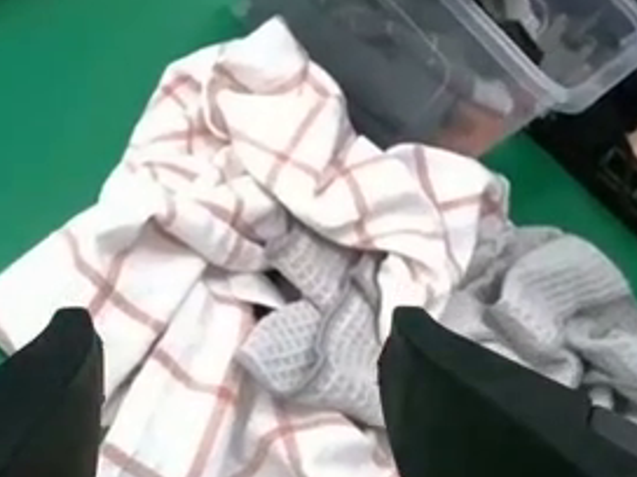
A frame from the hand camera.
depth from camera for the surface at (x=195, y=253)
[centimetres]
Its depth is about 40.8 cm.
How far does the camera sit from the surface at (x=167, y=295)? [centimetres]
Roughly 38.5 cm.
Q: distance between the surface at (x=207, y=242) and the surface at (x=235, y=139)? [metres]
Somewhere around 0.085 m.
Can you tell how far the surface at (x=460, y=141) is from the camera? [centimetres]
Somewhere near 53.3 cm.
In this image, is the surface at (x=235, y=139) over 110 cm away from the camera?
No.
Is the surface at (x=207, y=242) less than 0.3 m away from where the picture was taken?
No.
